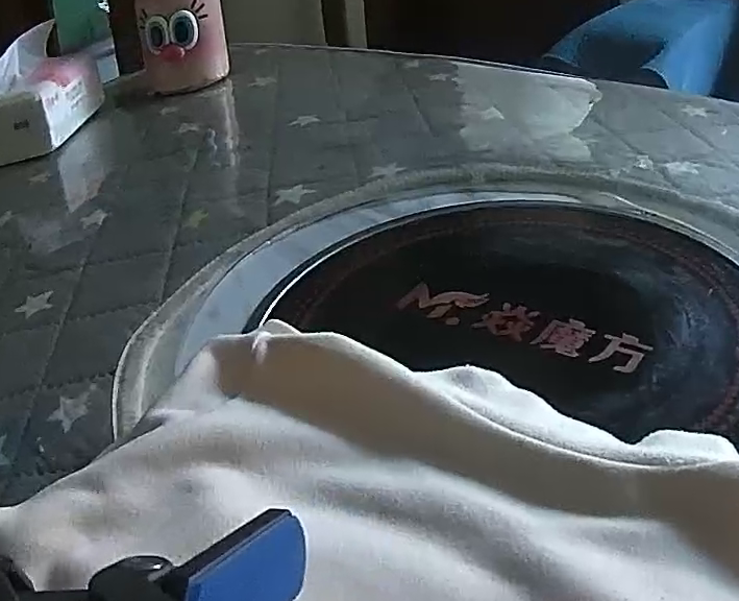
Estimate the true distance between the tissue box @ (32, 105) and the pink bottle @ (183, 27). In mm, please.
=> 161 mm
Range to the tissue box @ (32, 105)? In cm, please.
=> 57.4 cm
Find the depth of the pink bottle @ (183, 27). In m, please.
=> 0.661 m
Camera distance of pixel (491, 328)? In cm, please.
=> 32.3 cm
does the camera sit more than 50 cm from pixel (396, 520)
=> no
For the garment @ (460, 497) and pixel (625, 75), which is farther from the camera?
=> pixel (625, 75)
